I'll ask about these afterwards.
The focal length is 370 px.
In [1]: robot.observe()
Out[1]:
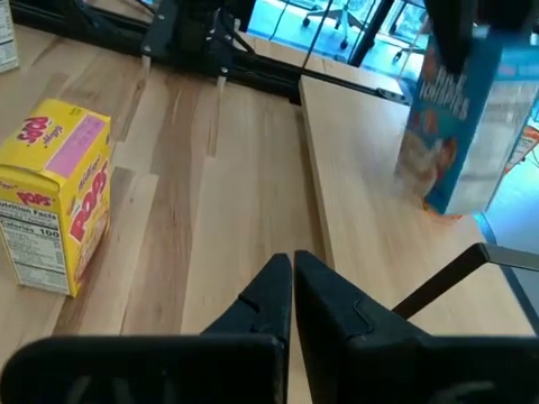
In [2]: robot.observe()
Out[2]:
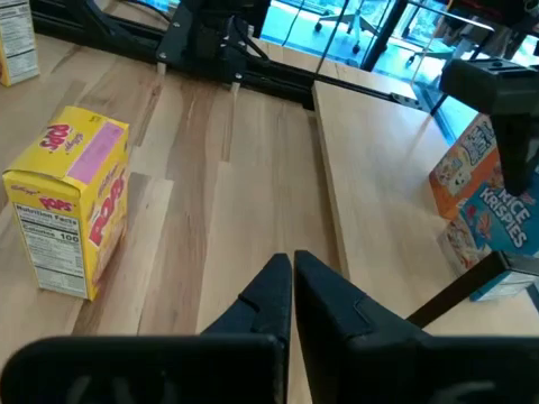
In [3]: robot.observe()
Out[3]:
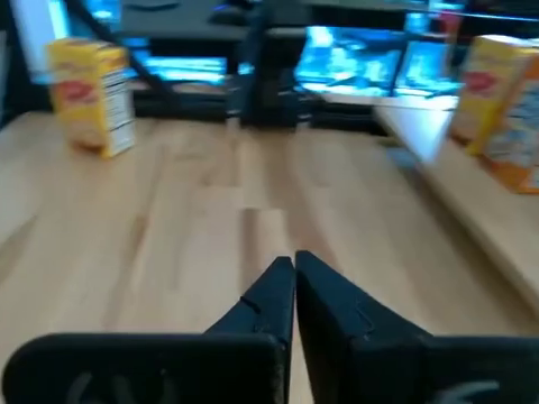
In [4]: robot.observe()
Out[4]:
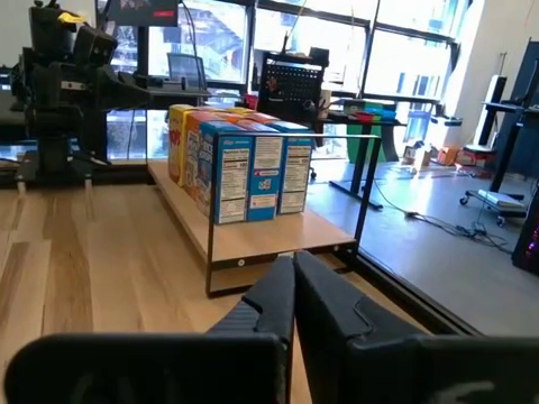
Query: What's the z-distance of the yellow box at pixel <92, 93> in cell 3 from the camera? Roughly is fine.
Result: Estimated at 0.39 m.
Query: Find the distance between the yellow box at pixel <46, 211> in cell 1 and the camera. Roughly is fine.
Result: Somewhere near 0.20 m.
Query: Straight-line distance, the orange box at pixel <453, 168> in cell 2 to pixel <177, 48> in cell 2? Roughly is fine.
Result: The distance is about 0.40 m.
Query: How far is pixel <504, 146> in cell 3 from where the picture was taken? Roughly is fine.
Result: The camera is 0.39 m from pixel <504, 146> in cell 3.
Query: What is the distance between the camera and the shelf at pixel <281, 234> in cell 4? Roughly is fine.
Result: 0.47 m or so.
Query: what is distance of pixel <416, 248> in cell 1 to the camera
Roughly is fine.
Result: Estimated at 0.36 m.
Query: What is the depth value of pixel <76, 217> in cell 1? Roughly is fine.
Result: It's roughly 0.22 m from the lens.
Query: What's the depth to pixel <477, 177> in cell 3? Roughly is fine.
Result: 0.40 m from the camera.
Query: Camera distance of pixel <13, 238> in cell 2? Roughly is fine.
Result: Close to 0.29 m.
